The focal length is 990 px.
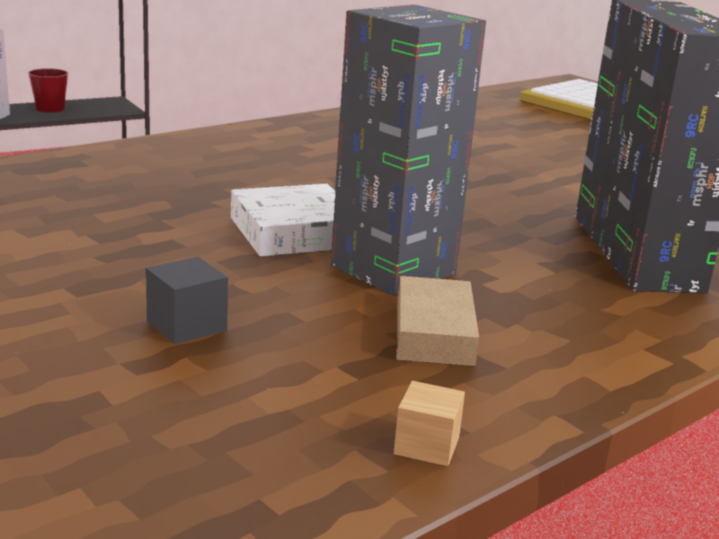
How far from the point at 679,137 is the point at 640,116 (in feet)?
0.164

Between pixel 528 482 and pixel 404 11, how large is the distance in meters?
0.341

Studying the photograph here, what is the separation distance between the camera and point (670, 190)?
0.717m

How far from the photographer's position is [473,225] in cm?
85.3

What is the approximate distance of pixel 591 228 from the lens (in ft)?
2.769

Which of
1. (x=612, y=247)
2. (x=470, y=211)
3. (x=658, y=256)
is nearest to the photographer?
(x=658, y=256)

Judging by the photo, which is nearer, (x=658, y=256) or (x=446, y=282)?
(x=446, y=282)

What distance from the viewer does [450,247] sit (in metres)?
0.739

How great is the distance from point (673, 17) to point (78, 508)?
54.1cm

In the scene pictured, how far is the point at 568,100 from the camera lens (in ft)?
4.093

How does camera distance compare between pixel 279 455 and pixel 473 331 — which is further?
pixel 473 331

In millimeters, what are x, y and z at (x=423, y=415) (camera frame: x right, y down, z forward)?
(33, 76, 514)

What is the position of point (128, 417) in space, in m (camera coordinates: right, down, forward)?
(-0.127, 0.081, 0.544)

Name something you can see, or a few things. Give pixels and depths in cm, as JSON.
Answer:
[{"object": "block", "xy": [429, 423], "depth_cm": 51.5}, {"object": "box", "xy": [655, 147], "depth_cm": 71.3}]

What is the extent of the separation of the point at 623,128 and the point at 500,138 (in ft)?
1.118

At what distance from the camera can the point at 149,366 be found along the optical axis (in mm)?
597

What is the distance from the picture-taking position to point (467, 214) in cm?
87.9

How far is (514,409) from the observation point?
22.84 inches
